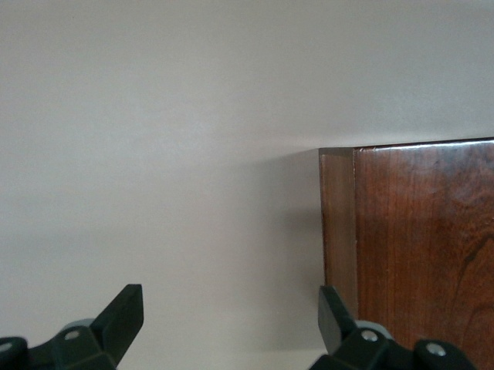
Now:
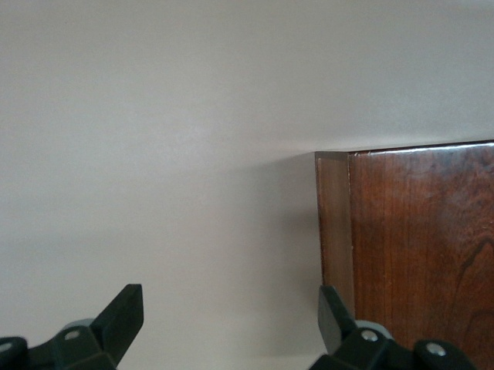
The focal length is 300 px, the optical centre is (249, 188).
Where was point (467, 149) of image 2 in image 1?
[471, 146]
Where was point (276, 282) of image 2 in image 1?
[279, 277]
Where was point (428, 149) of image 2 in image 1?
[432, 145]
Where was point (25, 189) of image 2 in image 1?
[31, 182]
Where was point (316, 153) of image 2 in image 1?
[319, 150]
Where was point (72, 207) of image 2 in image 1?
[77, 201]
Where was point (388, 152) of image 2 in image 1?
[393, 148]
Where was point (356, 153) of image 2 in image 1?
[361, 149]
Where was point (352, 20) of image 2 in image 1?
[357, 17]
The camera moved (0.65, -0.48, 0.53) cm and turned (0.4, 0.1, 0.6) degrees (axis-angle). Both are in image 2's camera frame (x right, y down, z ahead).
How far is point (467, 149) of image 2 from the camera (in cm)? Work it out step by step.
In image 1: (471, 146)
Lens distortion: small
With the camera's turn undone = (471, 146) rotated by (-0.4, -0.1, -0.6) degrees = (470, 146)
Disparity in x = 470 − 467 = 3 px, too small to triangulate
Estimated depth ≈ 33.8 cm
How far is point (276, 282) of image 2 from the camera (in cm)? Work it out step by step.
In image 1: (279, 277)
Lens distortion: small
With the camera's turn undone = (279, 277) rotated by (-0.4, -0.1, -0.6) degrees = (279, 279)
Disparity in x = 279 − 276 = 3 px, too small to triangulate
Estimated depth ≈ 58.7 cm
